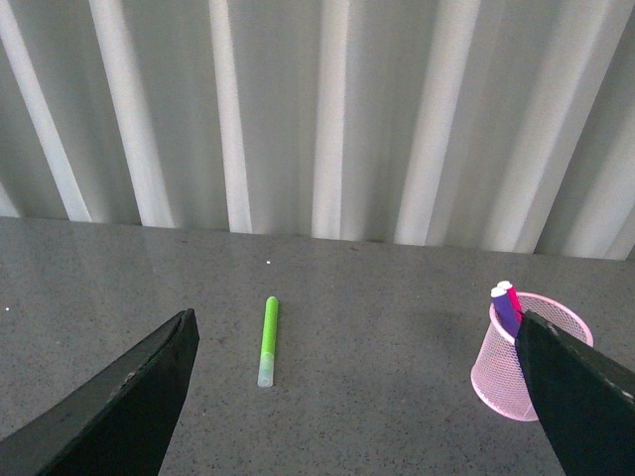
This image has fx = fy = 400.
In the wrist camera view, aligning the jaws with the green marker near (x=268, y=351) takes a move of 2.5 inches to the left and 10.2 inches down.
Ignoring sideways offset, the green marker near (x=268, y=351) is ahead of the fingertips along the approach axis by 9.8 inches.
